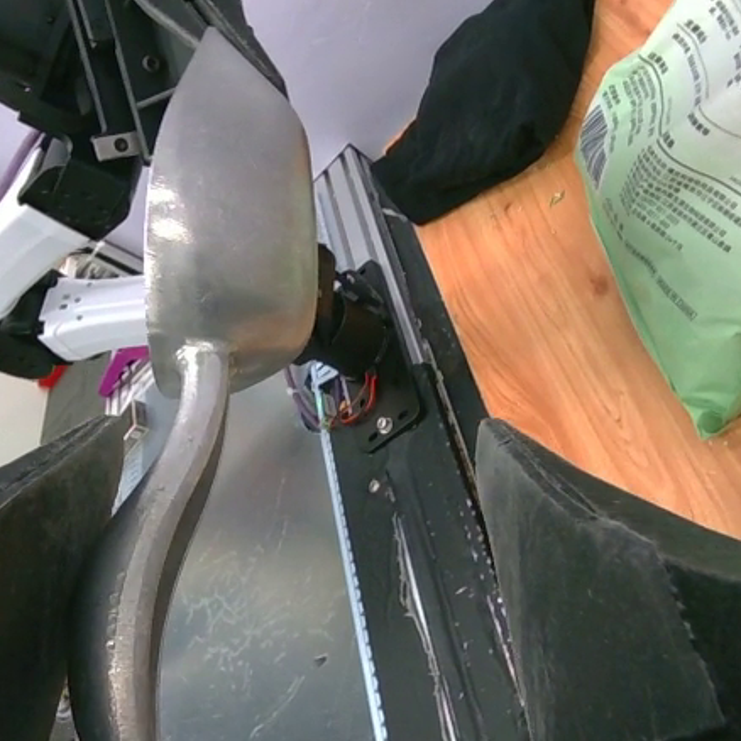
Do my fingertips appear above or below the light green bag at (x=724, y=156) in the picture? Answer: Below
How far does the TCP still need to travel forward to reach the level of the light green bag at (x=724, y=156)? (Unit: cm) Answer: 19.0 centimeters
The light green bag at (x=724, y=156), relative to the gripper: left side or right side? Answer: Right
